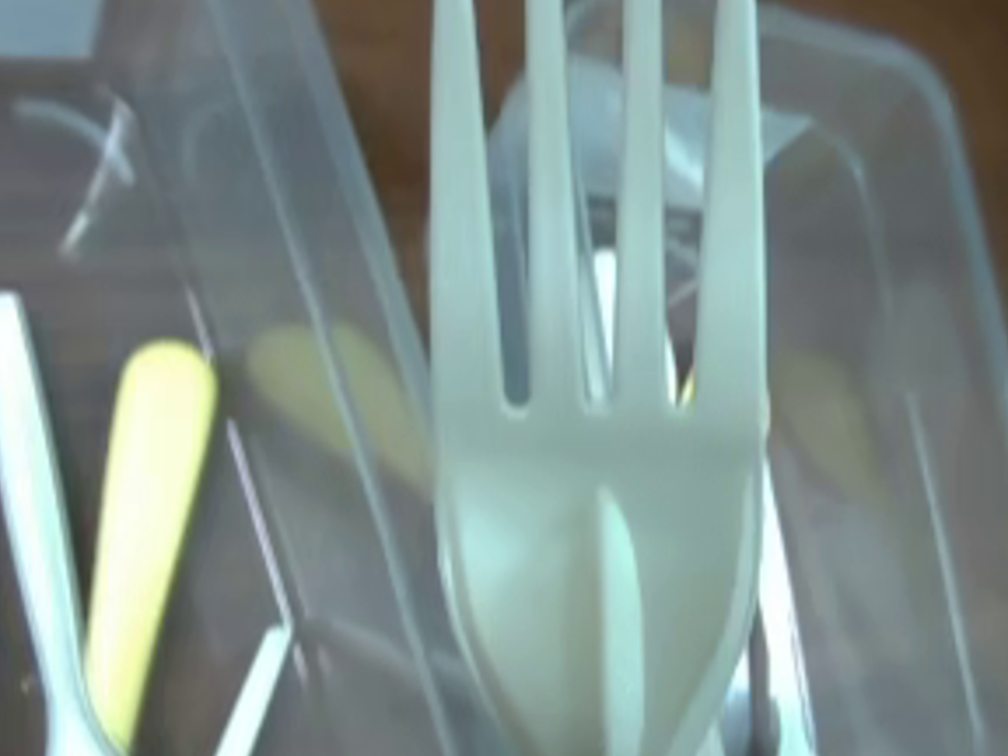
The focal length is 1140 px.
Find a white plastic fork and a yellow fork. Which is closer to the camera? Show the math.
White plastic fork: at (593, 484), depth ~ 9.4 cm
Yellow fork: at (166, 404), depth ~ 27.7 cm
Depths: 9.4 < 27.7
Closer to the camera: white plastic fork
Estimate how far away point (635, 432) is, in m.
0.094
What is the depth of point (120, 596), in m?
0.268
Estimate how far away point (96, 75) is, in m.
0.290
